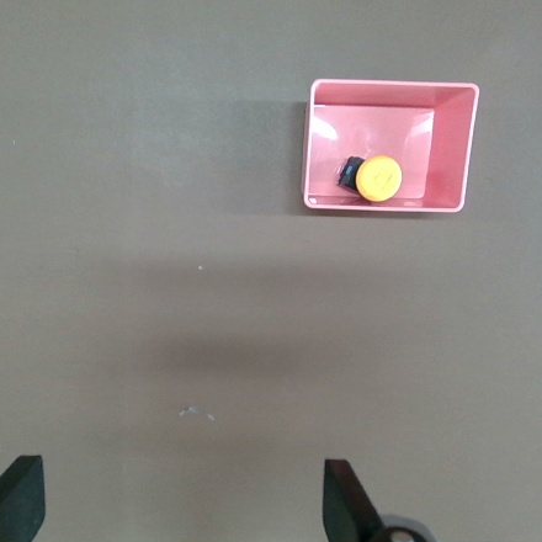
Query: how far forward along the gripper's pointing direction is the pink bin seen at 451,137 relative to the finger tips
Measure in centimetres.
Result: 29.6 centimetres
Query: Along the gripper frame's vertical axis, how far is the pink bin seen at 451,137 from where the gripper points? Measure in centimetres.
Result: 17.5 centimetres up
